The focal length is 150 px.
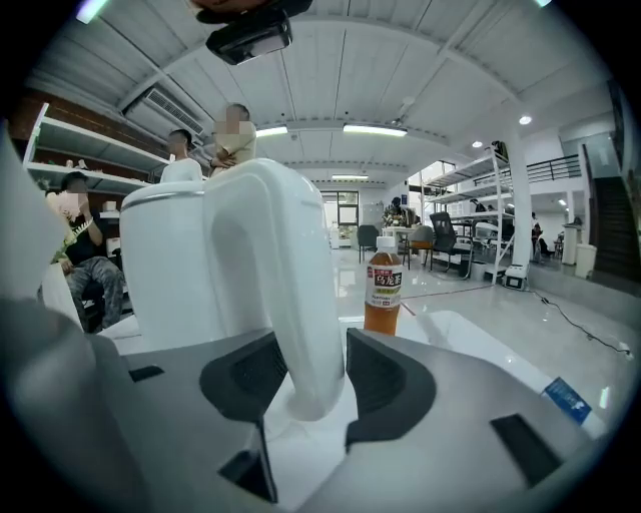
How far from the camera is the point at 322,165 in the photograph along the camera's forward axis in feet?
14.44

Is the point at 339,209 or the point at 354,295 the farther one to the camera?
the point at 339,209

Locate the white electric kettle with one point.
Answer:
(169, 262)

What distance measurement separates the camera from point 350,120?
2.41 m

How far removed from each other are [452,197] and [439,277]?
184.1cm

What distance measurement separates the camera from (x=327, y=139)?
3169mm

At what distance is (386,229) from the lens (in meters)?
3.23

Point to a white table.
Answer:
(471, 337)

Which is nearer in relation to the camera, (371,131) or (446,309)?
(446,309)

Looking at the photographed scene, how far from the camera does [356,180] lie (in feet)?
16.63

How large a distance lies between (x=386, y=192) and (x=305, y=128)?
12.469 feet

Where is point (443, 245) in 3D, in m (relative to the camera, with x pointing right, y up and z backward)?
(1.896, 0.146, -1.952)

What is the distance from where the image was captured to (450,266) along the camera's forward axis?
2598mm

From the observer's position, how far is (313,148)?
358.1cm

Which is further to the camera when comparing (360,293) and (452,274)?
(452,274)

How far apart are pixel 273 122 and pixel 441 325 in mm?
3765

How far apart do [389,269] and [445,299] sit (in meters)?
1.71

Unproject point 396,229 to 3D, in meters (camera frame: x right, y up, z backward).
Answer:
(1.583, 0.530, -2.927)

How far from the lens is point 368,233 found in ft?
9.83
